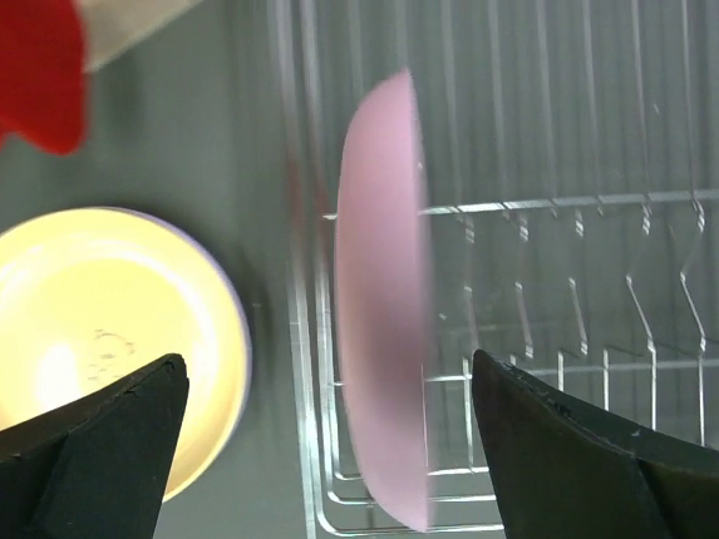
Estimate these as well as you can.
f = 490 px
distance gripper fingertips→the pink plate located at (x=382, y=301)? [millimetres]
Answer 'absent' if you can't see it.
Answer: 25 mm
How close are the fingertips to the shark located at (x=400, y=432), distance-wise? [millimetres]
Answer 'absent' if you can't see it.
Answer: absent
